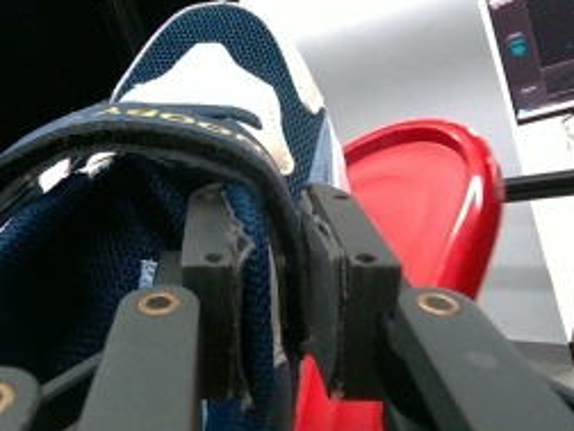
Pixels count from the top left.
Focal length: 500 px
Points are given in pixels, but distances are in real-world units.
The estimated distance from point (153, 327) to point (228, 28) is 126 mm.
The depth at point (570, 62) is 1384 mm.
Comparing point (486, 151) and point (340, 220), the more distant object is point (486, 151).
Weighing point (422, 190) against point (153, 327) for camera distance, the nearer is point (153, 327).
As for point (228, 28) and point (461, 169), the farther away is point (461, 169).
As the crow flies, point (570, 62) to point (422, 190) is 1346 mm.
